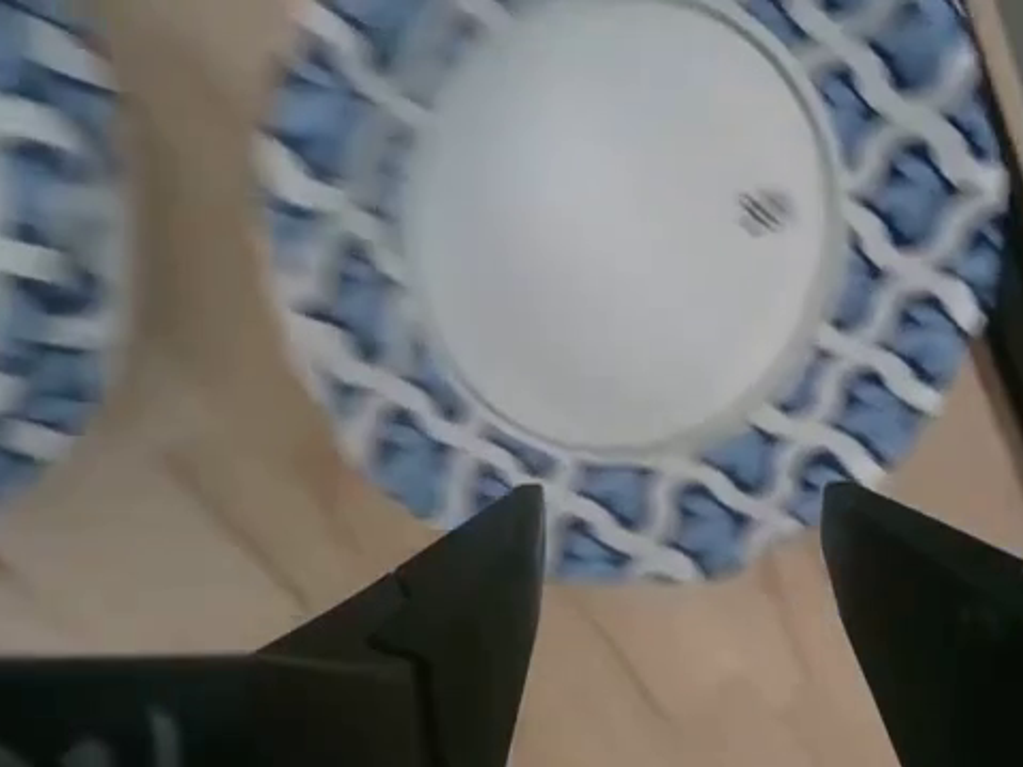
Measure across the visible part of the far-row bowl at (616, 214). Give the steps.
Real span ≈ 18.3 cm
Opposite edges: (270, 291), (994, 291)
Apparent span = 994 − 270 = 724 px
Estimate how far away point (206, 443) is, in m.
0.197
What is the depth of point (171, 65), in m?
0.173
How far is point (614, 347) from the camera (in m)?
0.210
